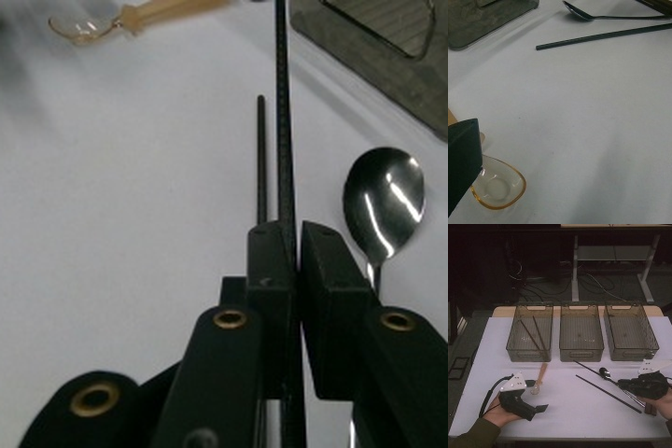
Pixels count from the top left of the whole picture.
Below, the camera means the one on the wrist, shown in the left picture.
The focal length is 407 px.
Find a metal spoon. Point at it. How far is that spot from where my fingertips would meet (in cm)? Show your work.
Where the fingertips would meet: at (282, 248), depth ≈ 11.2 cm
Metal spoon: at (383, 197), depth ≈ 17.8 cm
Ahead = object depth - fingertip depth = 17.8 - 11.2 = 6.6 cm
Right of the fingertips ≈ 5.0 cm
Down from the fingertips ≈ -1.9 cm
Total distance = √(ahead² + right² + down²) = √(6.6² + 5.0² + (-1.9)²) = 8.5 cm
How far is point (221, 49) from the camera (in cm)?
27.3
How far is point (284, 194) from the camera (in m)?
0.104
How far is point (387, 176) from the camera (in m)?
0.180
